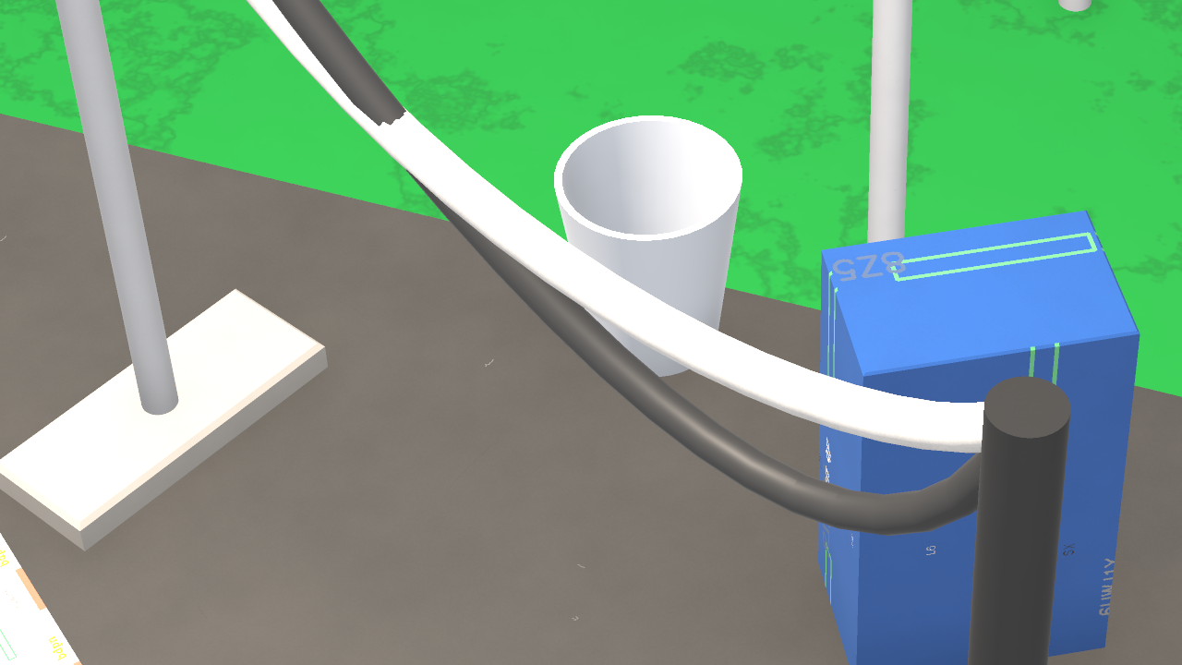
For this image, determine the depth of the box at pixel (957,350). Give it in millimeters. Leave out the unit.
957
Tell me the distance between the camera and the cup at pixel (655,198). Give it in millimeters. Leave out the unit.
1178
Which is nearer to us in this shot, the spot at pixel (334,437) or the spot at pixel (801,410)?
spot at pixel (801,410)
